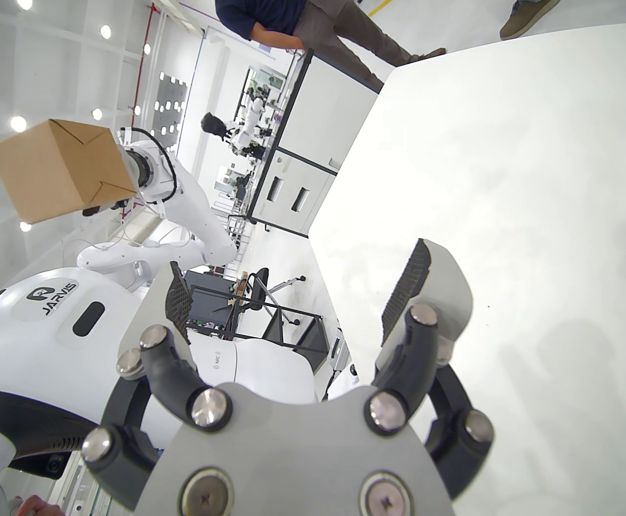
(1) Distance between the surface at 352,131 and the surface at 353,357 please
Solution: ~89.9 centimeters.
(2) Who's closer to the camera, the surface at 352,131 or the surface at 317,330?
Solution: The surface at 352,131.
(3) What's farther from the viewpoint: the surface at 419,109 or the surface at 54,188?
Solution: The surface at 419,109.
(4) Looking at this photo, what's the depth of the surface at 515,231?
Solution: ~26.4 centimeters.
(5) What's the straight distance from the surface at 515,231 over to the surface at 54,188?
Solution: ~48.7 centimeters.
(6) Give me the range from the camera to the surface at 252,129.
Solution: ~186.1 centimeters.
